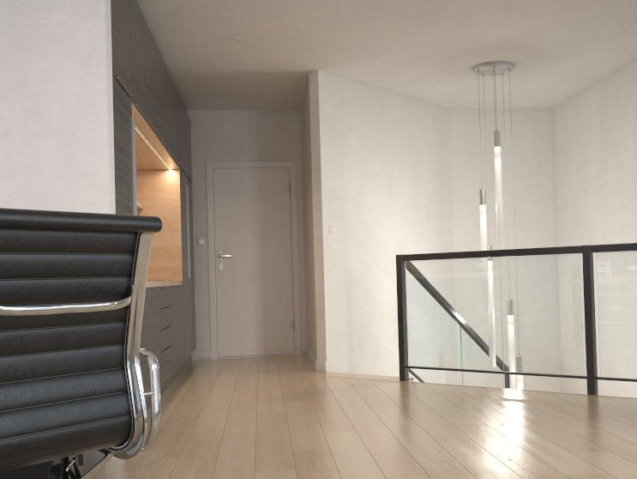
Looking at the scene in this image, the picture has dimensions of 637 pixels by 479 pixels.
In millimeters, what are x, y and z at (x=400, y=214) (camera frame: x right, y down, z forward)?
(844, -258, 7759)

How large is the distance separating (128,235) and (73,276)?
160 mm

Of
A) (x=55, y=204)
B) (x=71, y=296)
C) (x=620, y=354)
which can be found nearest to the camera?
(x=71, y=296)

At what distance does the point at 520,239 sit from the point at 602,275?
11.9 ft

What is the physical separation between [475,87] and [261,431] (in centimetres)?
470

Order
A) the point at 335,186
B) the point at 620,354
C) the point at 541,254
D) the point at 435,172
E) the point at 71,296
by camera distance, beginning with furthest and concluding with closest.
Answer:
the point at 435,172 > the point at 335,186 > the point at 541,254 > the point at 620,354 > the point at 71,296

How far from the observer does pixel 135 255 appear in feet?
6.08

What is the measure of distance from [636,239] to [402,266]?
2333 millimetres

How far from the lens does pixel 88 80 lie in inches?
148

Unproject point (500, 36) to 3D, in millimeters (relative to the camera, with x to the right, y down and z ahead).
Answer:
(1437, -1602, 5992)

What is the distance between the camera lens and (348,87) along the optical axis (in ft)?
23.6

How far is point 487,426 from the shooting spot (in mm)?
4080

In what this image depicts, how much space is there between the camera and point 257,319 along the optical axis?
8.31m

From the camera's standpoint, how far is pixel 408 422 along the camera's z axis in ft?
14.0

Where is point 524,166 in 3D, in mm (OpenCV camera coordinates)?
(2355, -839, 8622)

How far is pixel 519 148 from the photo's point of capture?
8.63 meters

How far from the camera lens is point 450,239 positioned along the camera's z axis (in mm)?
8480

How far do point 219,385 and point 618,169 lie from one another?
13.7 ft

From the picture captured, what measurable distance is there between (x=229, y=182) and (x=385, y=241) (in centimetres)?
194

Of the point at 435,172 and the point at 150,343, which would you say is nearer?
the point at 150,343

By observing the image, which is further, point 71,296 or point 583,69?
point 583,69

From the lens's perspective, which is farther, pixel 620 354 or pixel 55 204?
pixel 620 354

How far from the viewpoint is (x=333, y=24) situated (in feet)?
18.6
